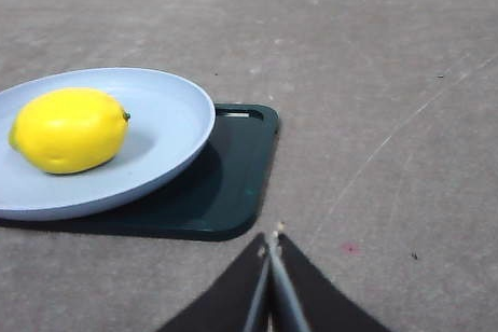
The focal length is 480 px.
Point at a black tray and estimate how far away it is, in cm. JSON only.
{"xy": [210, 202], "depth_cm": 32.7}
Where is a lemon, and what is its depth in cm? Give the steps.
Location: (69, 130)
Endpoints: (68, 87), (68, 173)
Size in the image = 173 - 87 = 86 px
True size ≈ 5.9 cm
Depth = focal length * true size / size in the image = 480 * 5.9 / 86 = 32.9 cm
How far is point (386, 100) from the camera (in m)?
0.448
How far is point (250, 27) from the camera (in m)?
0.620
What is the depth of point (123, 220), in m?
0.311
